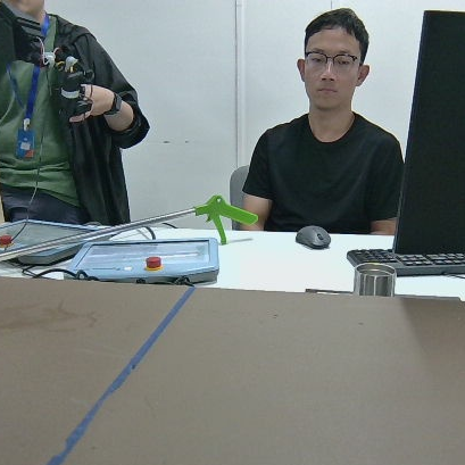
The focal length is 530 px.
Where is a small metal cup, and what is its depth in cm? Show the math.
Location: (375, 279)
Edge pixels: (354, 278), (395, 280)
Apparent span = sqrt((395 - 354)^2 + (280 - 278)^2) = 41 px
Real span ≈ 5.5 cm
Distance from the camera = focal length * real span / apparent span = 530 * 5.5 / 41 = 71.1 cm
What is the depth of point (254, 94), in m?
2.485
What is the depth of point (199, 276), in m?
1.009
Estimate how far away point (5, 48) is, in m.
1.269
